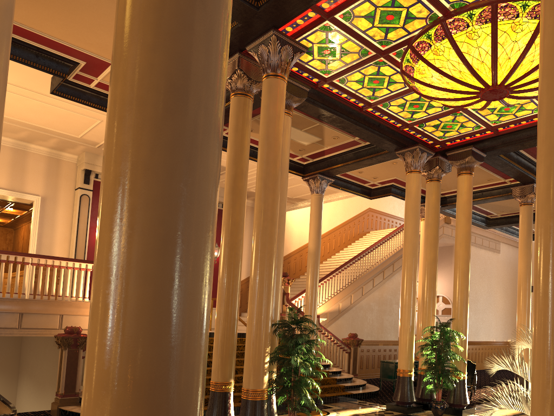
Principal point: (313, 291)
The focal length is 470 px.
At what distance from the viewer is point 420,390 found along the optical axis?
35.7ft

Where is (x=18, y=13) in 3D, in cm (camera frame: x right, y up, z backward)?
(-439, 409, -691)

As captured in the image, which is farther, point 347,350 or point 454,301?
point 347,350

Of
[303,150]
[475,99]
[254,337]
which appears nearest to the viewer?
[254,337]

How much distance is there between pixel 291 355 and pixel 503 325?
1970cm

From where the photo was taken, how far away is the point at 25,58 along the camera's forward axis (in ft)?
25.4

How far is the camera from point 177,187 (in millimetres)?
1335

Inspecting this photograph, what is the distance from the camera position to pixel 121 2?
139cm

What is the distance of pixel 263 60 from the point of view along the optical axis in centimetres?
680

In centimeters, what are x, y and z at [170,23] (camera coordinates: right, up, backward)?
(-42, 77, -134)

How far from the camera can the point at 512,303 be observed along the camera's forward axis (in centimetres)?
2462

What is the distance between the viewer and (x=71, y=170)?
43.8 ft

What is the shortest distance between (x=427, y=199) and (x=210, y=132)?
10.4 meters

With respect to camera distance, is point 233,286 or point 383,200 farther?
point 383,200

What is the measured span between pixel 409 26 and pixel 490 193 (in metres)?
8.73

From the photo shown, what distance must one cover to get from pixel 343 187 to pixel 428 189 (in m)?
3.57

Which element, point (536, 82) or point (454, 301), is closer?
point (536, 82)

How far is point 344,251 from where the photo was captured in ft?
68.1

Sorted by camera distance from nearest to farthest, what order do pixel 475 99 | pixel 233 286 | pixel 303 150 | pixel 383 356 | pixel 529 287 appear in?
1. pixel 233 286
2. pixel 475 99
3. pixel 303 150
4. pixel 529 287
5. pixel 383 356

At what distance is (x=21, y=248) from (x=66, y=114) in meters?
7.27

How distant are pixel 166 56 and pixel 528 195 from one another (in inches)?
523

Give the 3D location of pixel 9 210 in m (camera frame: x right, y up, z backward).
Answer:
(-9.10, 2.41, -14.00)

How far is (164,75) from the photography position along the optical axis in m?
1.33
